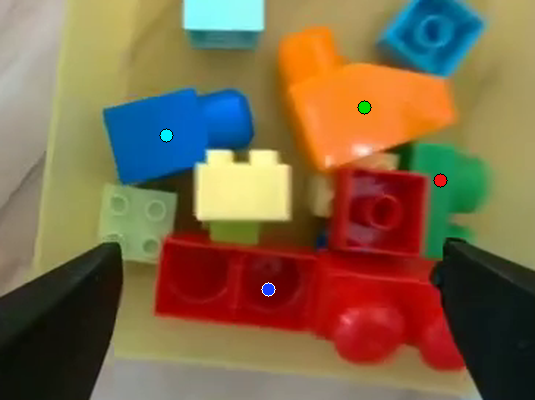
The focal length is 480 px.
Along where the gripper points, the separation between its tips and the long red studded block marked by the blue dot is 7.4cm.
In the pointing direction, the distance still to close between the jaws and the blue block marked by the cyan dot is 9.3cm.
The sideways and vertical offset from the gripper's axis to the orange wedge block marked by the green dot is 4.2cm to the right and 1.6cm up.
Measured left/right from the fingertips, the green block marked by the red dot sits 7.5cm to the right.
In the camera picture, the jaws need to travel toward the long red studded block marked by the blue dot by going down.
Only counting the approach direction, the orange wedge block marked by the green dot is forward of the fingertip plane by 9.7cm.
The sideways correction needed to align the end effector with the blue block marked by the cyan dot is 3.9cm to the left.
